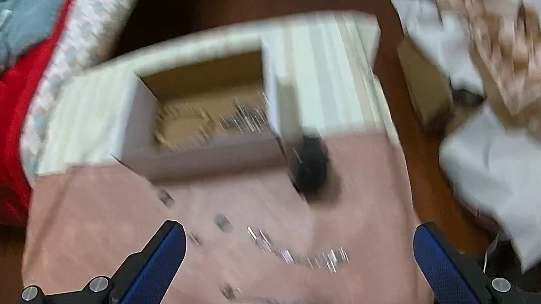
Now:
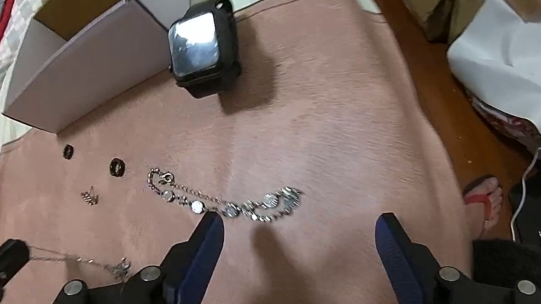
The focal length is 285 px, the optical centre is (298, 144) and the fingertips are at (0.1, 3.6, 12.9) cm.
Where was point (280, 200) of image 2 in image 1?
[336, 259]
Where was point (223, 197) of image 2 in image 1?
[304, 254]
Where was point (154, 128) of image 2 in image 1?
[254, 202]
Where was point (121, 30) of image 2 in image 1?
[255, 145]
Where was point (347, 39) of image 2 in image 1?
[384, 172]
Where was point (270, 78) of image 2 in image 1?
[337, 187]
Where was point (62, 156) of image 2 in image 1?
[157, 199]
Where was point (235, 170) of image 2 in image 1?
[312, 239]
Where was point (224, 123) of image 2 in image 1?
[307, 210]
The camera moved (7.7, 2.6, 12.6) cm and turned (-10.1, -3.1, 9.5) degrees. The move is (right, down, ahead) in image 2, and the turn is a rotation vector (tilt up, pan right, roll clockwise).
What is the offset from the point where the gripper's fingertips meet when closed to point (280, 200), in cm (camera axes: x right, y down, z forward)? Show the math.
Same point in image 1: (336, 259)
Lens distortion: too large to triangulate
Estimated depth ≈ 14.7 cm
Right of the camera = (x - centre x) × depth / focal length = (280 - 298) × 14.7 / 285 = -0.9 cm
Down from the camera = (y - centre y) × depth / focal length = (200 - 144) × 14.7 / 285 = 2.9 cm
Offset = (right, down, depth) - fingertips = (-0.9, 2.9, 14.7) - (0.1, 3.6, 12.9) = (-1.0, -0.7, 1.8) cm
Between the fingers? no
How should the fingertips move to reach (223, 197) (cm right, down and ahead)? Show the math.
Same point in image 1: (304, 254)
Lens distortion: small
Without the rotation = (304, 254) rotated by (10.1, 3.1, -9.5) degrees = (332, 196)
Shift in x = 332 - 223 = 109 px
Pixels from centre = 332 - 298 = 34 px
Depth = (focal length × move right - pixels from centre × move ahead) / shift = (285 × 7.7 - 34 × 12.6) / 109 = (2194.5 - 428.4) / 109 = 1766.1 / 109 = 16.2 cm
Right of the camera ≈ -4.4 cm
Down from the camera ≈ 3.2 cm
Offset = (right, down, depth) - fingertips = (-4.4, 3.2, 16.2) - (0.1, 3.6, 12.9) = (-4.5, -0.4, 3.3) cm
Between the fingers? no
